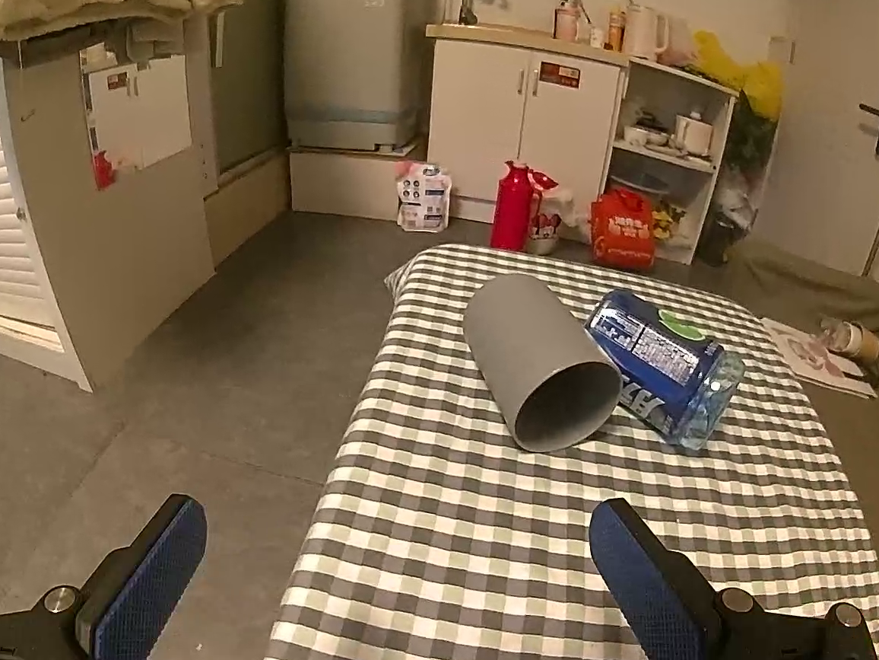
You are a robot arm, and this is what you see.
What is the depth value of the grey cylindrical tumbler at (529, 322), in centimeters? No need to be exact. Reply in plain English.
Measured from the camera, the grey cylindrical tumbler at (529, 322) is 26 cm away.
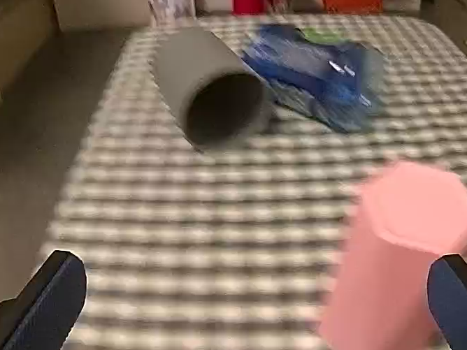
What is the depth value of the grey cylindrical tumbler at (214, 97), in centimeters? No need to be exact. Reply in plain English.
Measured from the camera, the grey cylindrical tumbler at (214, 97) is 37 cm away.
